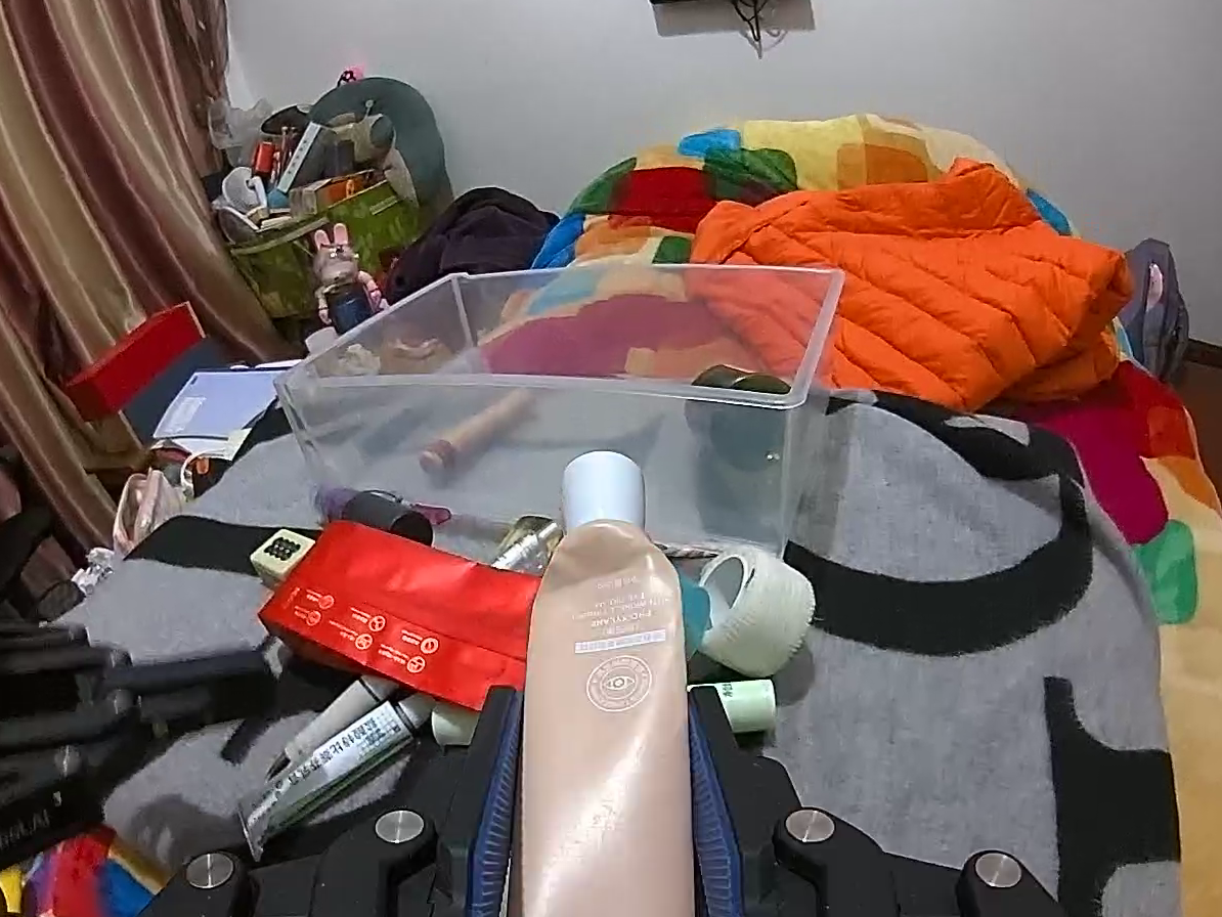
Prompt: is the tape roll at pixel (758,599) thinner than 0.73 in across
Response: nope

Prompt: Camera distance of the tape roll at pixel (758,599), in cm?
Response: about 18.4 cm

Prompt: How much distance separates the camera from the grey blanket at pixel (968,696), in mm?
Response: about 181 mm

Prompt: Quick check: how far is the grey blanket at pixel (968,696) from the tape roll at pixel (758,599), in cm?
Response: about 8.4 cm

